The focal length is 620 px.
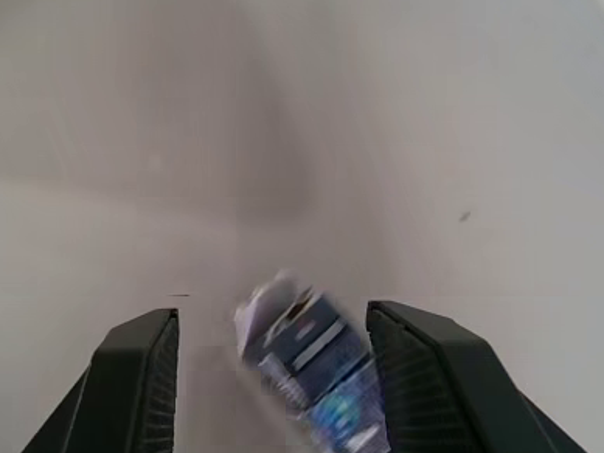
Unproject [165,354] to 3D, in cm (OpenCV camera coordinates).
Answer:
(-1.8, 1.7, 7.9)

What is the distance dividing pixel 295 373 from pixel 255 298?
18 mm

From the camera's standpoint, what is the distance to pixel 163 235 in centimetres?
11.3

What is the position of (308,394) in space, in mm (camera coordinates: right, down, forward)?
(1, 28, 99)

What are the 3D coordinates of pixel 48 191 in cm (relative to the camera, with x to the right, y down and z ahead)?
(-4.7, -0.7, 10.9)

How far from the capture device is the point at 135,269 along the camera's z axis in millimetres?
108

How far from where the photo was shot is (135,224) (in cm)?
11.2

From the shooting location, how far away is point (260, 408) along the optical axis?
0.343 feet

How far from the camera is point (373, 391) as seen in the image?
0.334 ft

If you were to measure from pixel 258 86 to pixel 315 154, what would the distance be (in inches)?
0.76

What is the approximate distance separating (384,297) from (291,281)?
1.9cm

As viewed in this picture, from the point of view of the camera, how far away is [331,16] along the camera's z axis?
5.76 inches

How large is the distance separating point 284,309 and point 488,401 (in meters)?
0.048

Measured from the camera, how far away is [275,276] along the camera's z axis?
117mm

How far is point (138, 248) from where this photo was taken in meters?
0.110

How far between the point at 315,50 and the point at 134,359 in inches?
3.61

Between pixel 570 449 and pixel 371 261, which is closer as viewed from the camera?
pixel 570 449

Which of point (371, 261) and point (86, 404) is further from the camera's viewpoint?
point (371, 261)

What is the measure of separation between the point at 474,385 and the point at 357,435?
0.034 m

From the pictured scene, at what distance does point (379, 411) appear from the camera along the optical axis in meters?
0.101
